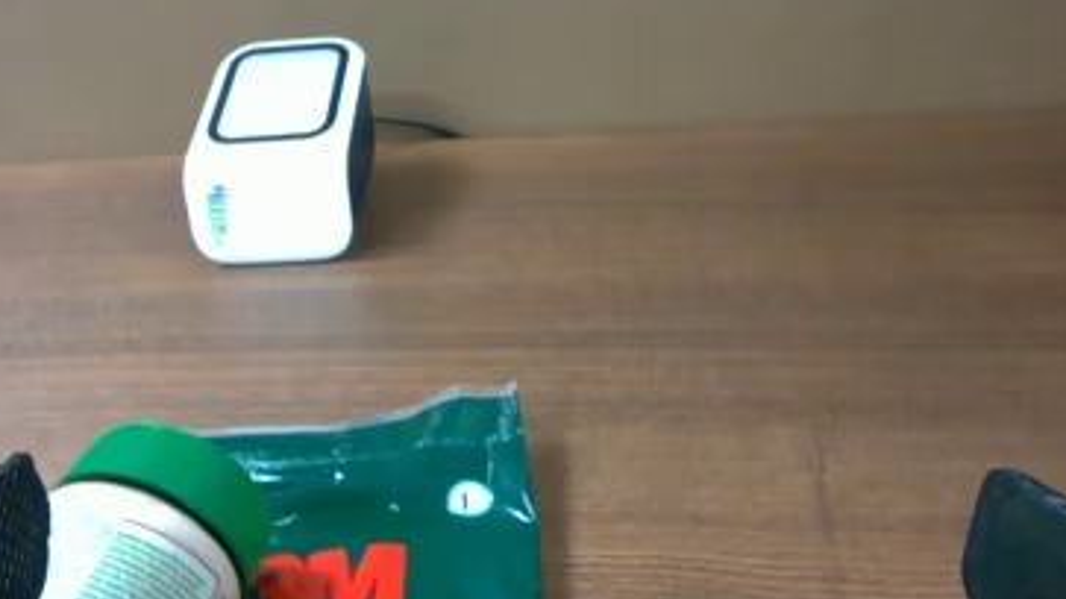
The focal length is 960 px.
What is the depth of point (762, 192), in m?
0.54
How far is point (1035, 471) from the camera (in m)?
0.34
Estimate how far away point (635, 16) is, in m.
0.60
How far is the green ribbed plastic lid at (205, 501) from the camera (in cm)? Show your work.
Physical span ≈ 5.9 cm
Opposite edges: (98, 441), (269, 537)
Span in pixels = √((269 - 98)² + (537 - 441)²) = 196 px
Distance from the camera = focal length · physical span / span in pixels = 960 · 5.9 / 196 = 28.9 cm
